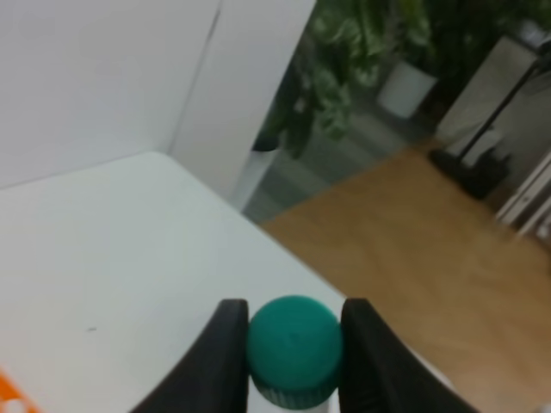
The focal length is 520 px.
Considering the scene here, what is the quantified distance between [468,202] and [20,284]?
3.509 m

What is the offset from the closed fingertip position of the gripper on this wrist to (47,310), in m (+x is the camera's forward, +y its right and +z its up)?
(0.407, -0.238, -0.071)

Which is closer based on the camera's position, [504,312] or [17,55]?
[17,55]

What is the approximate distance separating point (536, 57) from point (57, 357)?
4.159 m

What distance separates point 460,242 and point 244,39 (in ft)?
8.033

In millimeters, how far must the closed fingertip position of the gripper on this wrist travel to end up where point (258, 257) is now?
642

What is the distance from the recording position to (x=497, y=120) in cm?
426.7

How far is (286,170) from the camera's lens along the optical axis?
9.240 ft

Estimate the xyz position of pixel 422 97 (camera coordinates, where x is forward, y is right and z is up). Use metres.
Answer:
(4.816, 1.303, 1.030)

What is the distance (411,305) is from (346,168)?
1189 millimetres

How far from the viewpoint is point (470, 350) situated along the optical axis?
7.141 feet

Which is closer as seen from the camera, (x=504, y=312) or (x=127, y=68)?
(x=127, y=68)

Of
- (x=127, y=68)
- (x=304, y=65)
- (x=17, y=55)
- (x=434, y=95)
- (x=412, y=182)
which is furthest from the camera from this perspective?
(x=434, y=95)

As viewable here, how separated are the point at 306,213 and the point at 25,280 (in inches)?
78.17

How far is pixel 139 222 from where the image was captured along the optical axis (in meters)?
0.702

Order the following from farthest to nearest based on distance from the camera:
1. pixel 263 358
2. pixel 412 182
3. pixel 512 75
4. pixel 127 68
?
pixel 512 75, pixel 412 182, pixel 127 68, pixel 263 358

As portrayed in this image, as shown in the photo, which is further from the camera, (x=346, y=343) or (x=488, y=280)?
(x=488, y=280)

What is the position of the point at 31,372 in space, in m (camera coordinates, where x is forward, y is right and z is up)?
(0.473, -0.223, -0.146)

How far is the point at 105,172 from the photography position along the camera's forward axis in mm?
753

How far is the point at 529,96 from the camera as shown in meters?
4.075

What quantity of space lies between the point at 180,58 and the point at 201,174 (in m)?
0.373

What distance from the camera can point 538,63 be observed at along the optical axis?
390.4 centimetres

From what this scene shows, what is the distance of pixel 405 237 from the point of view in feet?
9.048

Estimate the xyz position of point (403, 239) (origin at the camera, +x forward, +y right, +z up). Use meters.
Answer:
(2.734, 0.643, -0.156)

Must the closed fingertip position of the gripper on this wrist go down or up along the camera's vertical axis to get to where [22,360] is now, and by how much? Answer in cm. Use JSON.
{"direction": "down", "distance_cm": 10.7}

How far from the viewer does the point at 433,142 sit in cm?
452.5

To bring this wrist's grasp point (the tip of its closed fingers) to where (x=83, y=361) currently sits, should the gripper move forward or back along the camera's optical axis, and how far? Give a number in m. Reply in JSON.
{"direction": "forward", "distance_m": 0.381}
